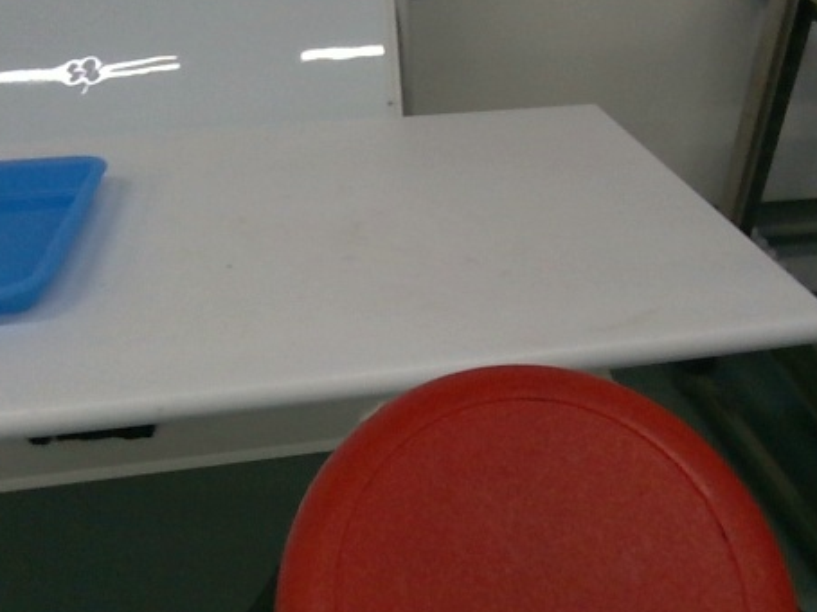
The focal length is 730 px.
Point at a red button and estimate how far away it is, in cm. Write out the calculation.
Pixel: (538, 537)
Edge pixels: (290, 531), (771, 531)
Span in pixels = 771 - 290 = 481 px
Physical span: about 4.7 cm
Distance from the camera = focal length * physical span / span in pixels = 730 * 4.7 / 481 = 7.1 cm
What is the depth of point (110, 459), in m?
0.66
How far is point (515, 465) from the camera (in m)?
0.07
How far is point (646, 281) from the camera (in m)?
0.60
